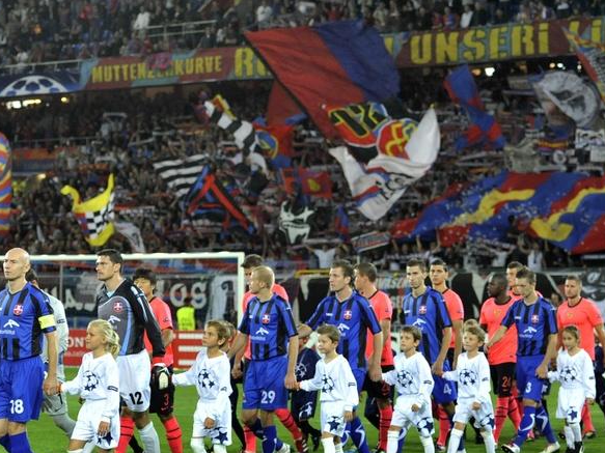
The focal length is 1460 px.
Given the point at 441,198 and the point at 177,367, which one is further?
the point at 441,198

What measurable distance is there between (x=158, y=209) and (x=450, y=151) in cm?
860

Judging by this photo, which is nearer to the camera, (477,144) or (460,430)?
(460,430)

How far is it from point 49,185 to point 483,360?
30.0 metres

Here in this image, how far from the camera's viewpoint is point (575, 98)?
36505mm

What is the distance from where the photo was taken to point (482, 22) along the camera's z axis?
37987 mm

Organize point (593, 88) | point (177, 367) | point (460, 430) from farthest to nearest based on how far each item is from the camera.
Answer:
point (593, 88) > point (177, 367) > point (460, 430)

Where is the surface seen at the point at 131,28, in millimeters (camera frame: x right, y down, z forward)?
(-5248, -6076, 44718)

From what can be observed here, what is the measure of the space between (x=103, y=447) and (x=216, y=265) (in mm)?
19260

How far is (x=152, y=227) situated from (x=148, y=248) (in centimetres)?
82

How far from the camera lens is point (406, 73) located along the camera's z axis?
131ft

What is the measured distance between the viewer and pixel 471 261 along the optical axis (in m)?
35.3

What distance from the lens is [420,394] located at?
14660 mm

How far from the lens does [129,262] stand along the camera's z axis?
1341 inches

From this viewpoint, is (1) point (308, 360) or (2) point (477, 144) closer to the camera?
(1) point (308, 360)

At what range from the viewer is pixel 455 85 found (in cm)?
3719

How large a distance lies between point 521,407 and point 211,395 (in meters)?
6.44

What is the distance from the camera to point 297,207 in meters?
37.3

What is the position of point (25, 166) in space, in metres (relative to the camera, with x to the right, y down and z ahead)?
(-8.72, -1.89, 45.97)

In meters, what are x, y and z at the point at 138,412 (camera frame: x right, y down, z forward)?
(-1.54, 1.74, 13.68)

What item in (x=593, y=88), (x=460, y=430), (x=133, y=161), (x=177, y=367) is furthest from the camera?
(x=133, y=161)

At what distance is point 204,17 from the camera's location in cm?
4397

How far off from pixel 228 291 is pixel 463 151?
920 cm
